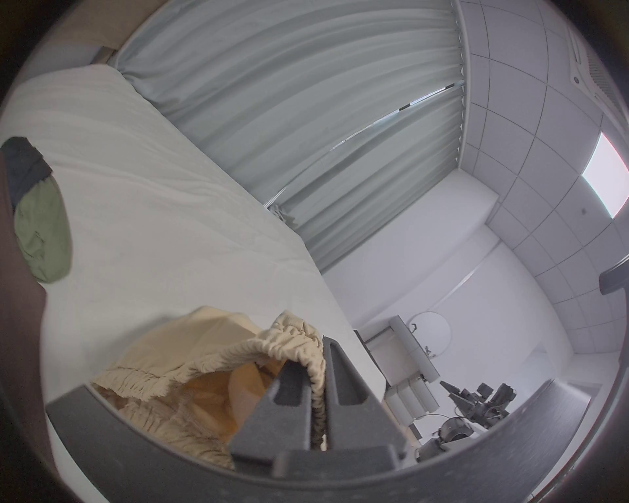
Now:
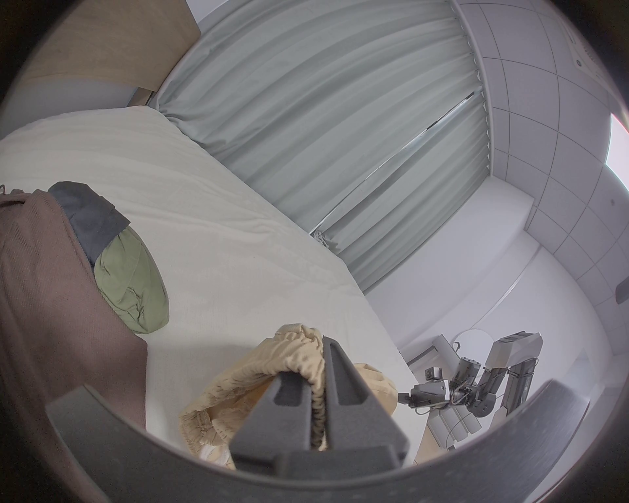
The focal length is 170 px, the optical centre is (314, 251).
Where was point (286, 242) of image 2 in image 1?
[232, 208]
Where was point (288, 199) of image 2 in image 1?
[243, 167]
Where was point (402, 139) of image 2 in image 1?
[370, 116]
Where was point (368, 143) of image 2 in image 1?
[334, 115]
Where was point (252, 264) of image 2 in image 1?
[180, 223]
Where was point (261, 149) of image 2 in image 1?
[217, 110]
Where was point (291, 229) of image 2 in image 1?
[242, 198]
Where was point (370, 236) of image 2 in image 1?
[329, 213]
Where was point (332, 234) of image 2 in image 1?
[289, 207]
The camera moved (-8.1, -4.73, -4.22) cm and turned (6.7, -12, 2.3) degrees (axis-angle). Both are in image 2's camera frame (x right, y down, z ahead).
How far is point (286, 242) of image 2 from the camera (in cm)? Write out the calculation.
In image 1: (232, 208)
Lens distortion: too large to triangulate
Estimated depth ≈ 81.9 cm
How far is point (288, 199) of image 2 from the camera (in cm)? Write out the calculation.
In image 1: (243, 167)
Lens distortion: too large to triangulate
Estimated depth ≈ 119.5 cm
